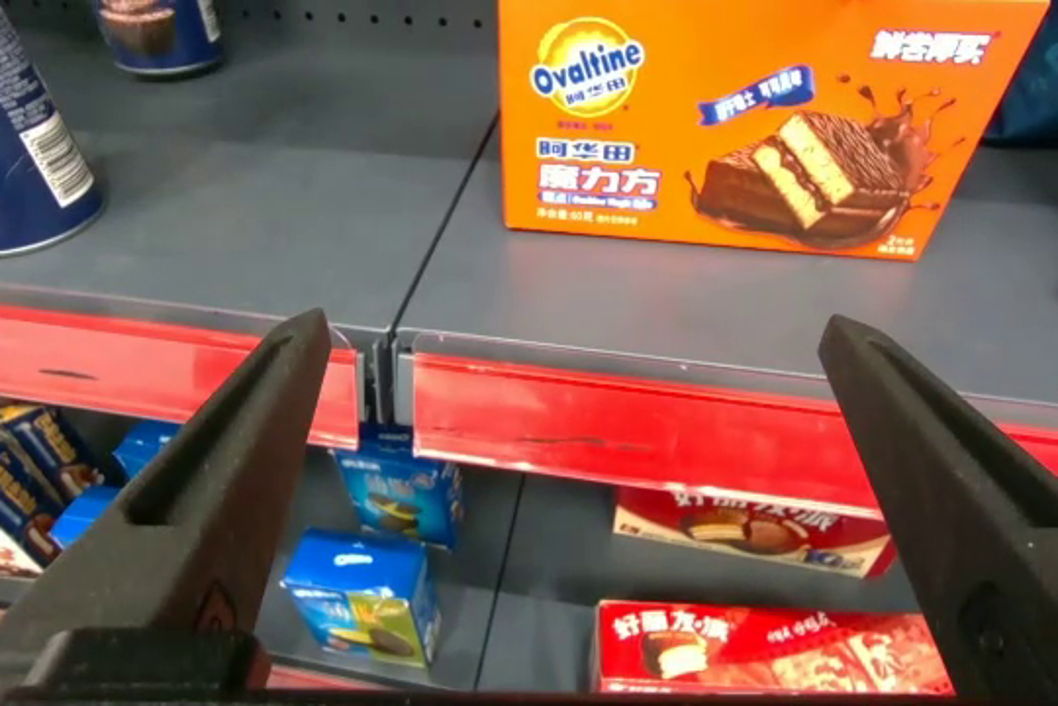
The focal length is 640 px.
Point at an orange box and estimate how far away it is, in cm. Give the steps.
Position in the image: (772, 118)
Edge pixels: (502, 130), (982, 130)
Span in the image = 982 - 502 = 480 px
Real span ≈ 18.6 cm
Distance from the camera = focal length * real span / span in the image = 640 * 18.6 / 480 = 24.8 cm
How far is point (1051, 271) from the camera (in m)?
0.273
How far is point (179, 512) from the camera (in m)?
0.076
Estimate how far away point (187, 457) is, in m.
0.083
